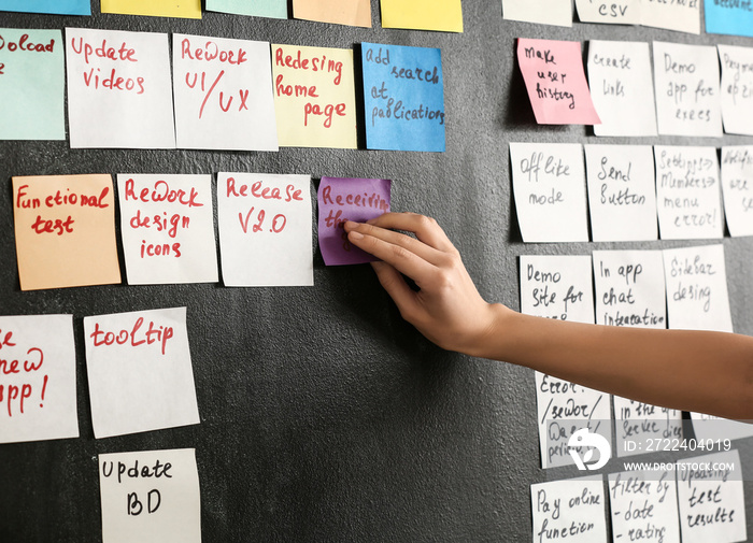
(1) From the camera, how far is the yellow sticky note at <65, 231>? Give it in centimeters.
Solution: 68.3
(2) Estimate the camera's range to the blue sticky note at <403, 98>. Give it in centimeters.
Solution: 77.1
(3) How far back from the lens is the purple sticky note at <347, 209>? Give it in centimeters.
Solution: 75.3
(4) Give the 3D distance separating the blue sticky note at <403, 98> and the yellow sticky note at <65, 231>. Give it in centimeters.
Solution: 26.6
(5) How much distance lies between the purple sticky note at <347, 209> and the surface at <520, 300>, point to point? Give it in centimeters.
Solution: 16.1
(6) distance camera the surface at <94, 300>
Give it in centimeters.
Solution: 69.0
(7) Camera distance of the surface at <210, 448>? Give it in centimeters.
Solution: 71.3
